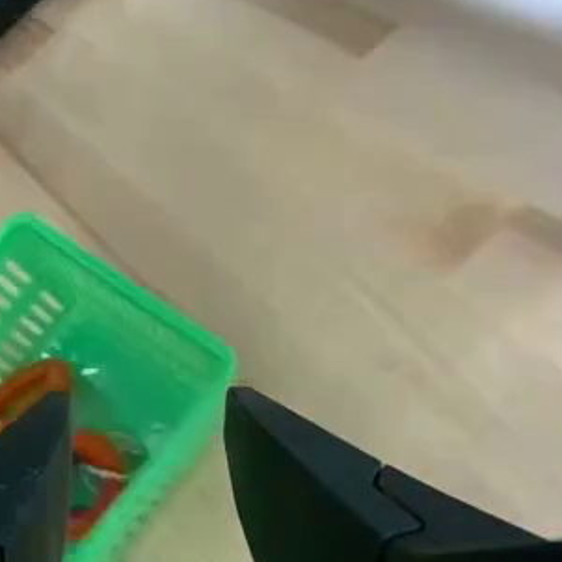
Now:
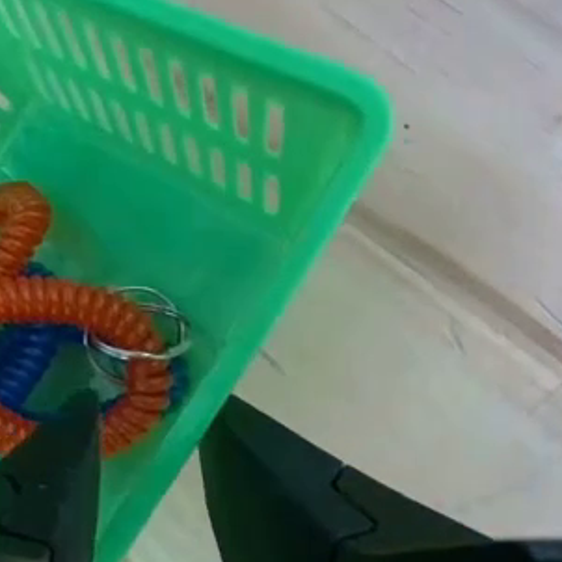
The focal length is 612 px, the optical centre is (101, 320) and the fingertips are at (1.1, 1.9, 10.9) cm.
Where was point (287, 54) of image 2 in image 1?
[188, 324]
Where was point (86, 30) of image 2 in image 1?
[102, 286]
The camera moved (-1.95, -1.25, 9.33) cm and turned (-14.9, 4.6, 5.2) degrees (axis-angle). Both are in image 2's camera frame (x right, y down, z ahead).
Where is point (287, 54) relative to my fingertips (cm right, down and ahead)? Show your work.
In image 1: (188, 324)
Lens distortion: small
Corrected for the turn = (188, 324) rotated by (14.9, -4.6, -5.2) degrees = (133, 156)
Parallax in x = 133 - 287 = -154 px
Pixels from centre = 133 - 101 = 32 px
Depth = (focal length * move right - pixels from centre * move ahead) / parallax = (612 * (-1.95) - 32 * 9.33) / (-154) = (-1193.4 - 298.56) / (-154) = -1491.96 / (-154) = 9.7 cm
Right of the camera = (x - centre x) * depth / focal length = (287 - 101) * 9.7 / 612 = 2.9 cm
Down from the camera = (y - centre y) * depth / focal length = (54 - 320) * 9.7 / 612 = -4.2 cm
From the fingertips = (right, down, depth) - fingertips = (2.9, -4.2, 9.7) - (1.1, 1.9, 10.9) = (1.8, -6.1, -1.2) cm
Between the fingers? no
